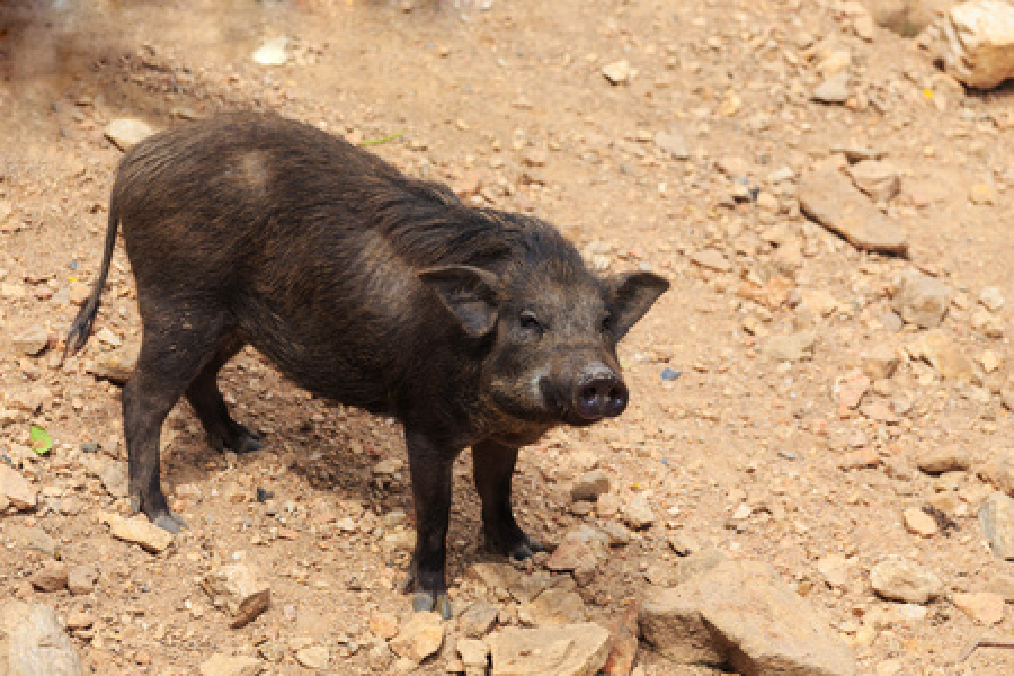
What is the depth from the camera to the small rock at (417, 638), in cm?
507.4
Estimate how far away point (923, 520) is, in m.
6.355
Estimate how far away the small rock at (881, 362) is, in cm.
738.7
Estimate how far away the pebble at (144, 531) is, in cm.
528.5
